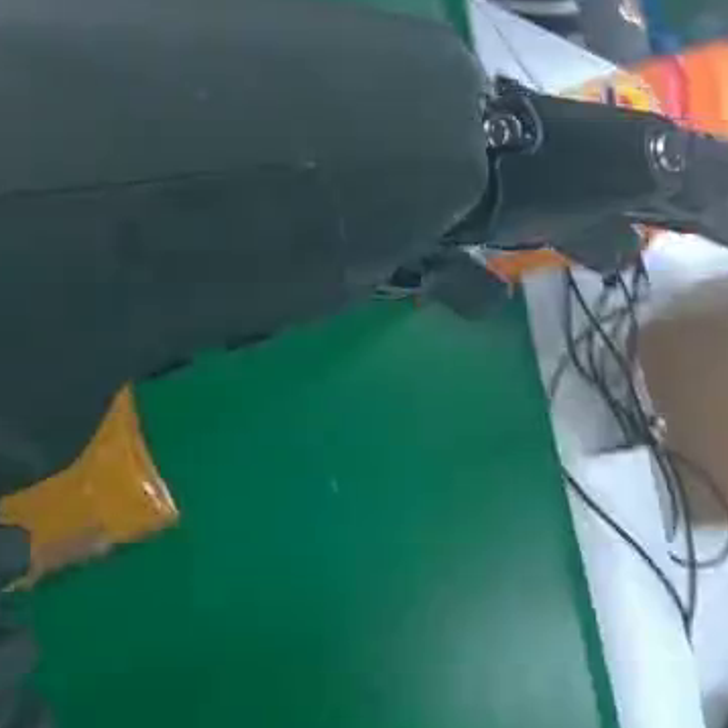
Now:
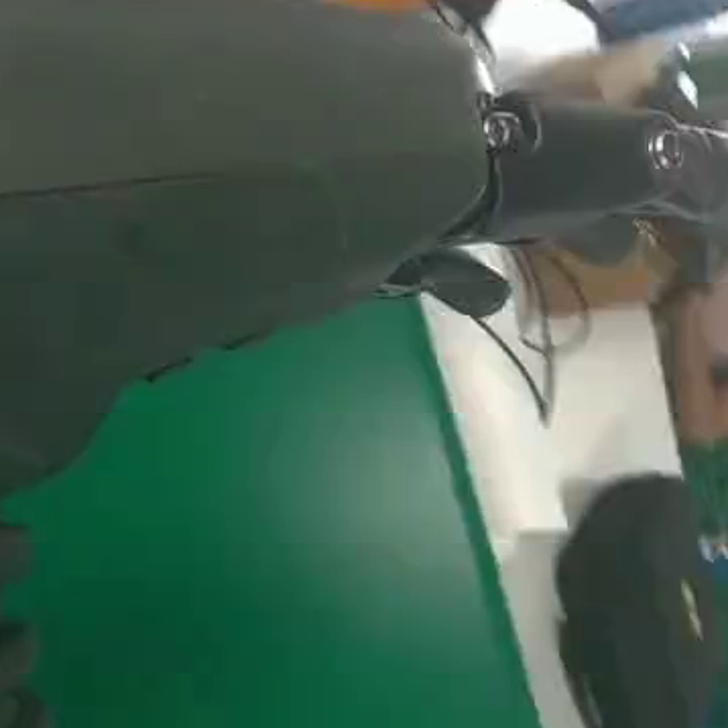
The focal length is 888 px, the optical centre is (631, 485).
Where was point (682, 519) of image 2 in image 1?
out of view
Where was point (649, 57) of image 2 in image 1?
out of view
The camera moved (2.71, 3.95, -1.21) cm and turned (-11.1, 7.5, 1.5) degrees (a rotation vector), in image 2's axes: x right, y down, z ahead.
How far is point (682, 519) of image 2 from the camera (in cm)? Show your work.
Same point in image 1: out of view, so can't triangulate
Estimated depth ≈ 96.7 cm
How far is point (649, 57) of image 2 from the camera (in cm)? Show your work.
Same point in image 1: out of view, so can't triangulate
Estimated depth ≈ 82.6 cm
